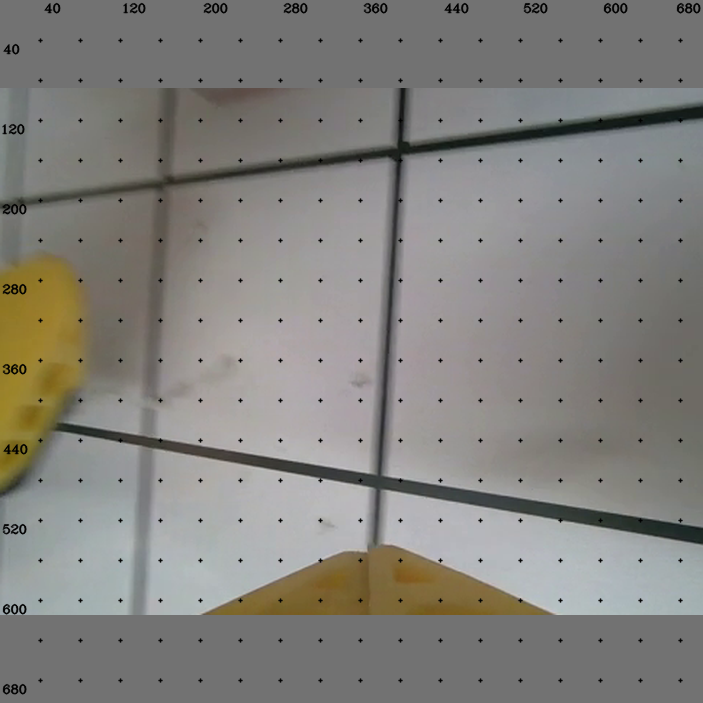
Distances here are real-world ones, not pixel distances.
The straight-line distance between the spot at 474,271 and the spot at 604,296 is 35 mm.
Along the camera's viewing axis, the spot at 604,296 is 144 mm out.
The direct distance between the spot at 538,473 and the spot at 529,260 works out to 57 mm.
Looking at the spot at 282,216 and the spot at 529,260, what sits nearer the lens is the spot at 529,260.
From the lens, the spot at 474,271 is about 161 mm away.
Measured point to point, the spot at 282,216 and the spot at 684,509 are 145 mm apart.
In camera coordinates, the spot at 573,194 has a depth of 149 mm.
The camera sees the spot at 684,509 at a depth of 133 mm.
